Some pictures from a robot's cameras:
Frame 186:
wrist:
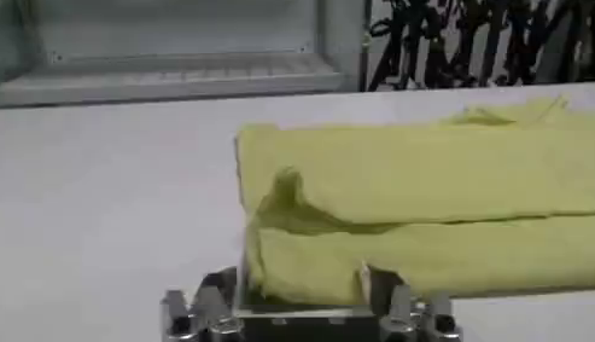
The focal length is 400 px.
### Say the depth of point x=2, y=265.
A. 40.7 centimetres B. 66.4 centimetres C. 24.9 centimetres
C

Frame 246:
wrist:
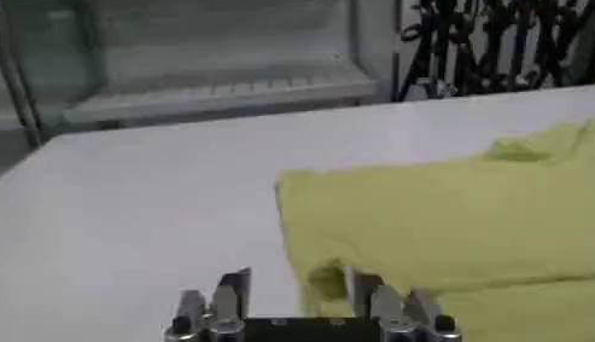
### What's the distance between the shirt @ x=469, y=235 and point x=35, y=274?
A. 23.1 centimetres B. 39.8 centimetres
B

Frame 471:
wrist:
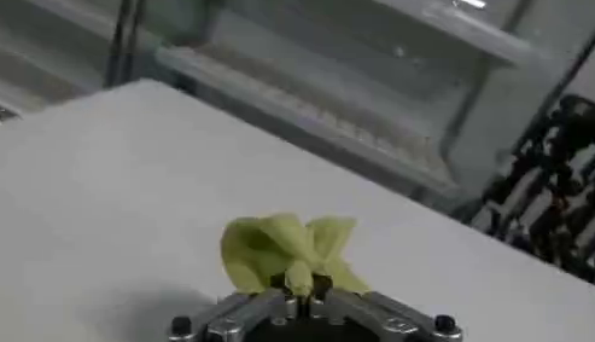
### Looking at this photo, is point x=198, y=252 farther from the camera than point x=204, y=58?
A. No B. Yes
A

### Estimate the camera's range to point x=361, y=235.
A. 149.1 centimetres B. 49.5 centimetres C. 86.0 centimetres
B

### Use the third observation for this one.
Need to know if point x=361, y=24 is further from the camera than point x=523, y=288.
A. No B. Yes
B

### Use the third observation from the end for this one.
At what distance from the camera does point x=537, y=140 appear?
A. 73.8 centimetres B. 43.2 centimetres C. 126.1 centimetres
B

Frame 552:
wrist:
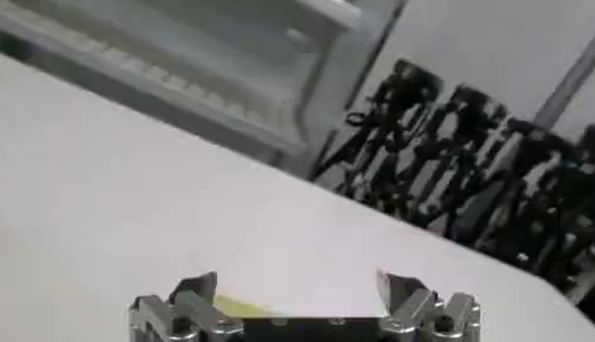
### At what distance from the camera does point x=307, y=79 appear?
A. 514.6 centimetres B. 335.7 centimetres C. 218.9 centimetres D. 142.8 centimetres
D

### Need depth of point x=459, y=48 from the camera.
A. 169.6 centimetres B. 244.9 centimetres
A

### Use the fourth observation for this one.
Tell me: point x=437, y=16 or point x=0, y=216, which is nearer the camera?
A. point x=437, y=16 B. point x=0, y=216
B

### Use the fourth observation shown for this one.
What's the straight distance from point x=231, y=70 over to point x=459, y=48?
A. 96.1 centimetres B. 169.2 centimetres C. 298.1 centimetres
A

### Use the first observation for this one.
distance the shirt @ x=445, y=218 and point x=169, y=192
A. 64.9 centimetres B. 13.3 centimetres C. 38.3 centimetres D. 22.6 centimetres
D

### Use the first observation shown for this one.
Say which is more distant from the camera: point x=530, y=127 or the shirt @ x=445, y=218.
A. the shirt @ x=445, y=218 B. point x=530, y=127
B

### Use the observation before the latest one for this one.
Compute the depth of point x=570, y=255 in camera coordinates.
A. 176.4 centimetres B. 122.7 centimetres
B

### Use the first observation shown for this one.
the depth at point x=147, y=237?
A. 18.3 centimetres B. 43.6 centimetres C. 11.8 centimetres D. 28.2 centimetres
D

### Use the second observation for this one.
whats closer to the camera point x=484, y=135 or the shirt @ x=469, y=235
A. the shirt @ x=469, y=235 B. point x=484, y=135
A

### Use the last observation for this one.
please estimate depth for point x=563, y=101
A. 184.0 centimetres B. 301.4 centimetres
A

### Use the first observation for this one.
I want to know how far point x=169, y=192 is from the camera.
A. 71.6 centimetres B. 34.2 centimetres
B

